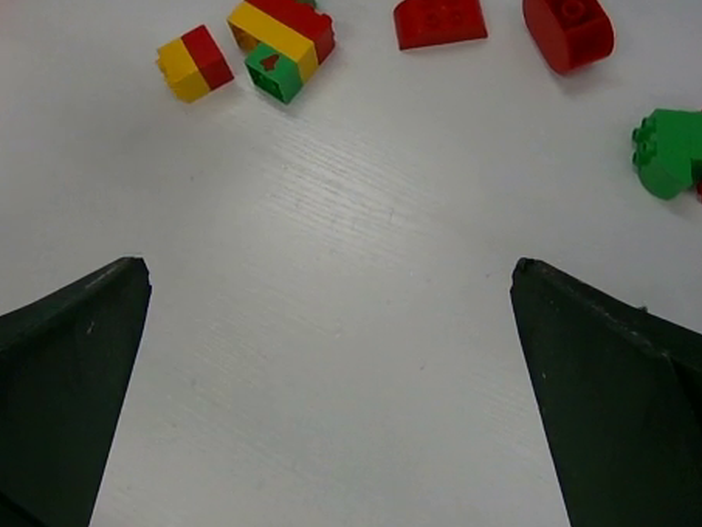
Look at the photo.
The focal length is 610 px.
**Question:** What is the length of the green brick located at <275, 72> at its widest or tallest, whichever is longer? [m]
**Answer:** 0.042m.

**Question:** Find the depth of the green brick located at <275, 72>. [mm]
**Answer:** 402mm.

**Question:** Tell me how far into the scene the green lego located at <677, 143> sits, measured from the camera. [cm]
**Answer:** 35.7cm.

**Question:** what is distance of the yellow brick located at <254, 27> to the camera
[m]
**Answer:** 0.415m.

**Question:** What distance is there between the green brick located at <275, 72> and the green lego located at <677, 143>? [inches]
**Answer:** 9.8in.

